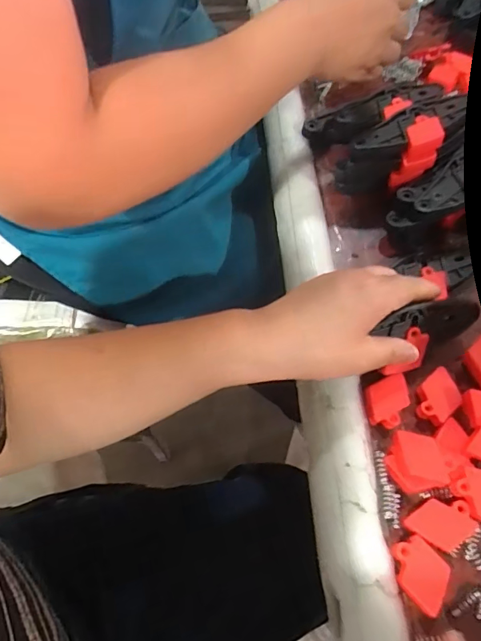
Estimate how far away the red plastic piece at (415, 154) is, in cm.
40.3
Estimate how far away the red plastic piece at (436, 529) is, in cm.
29.5
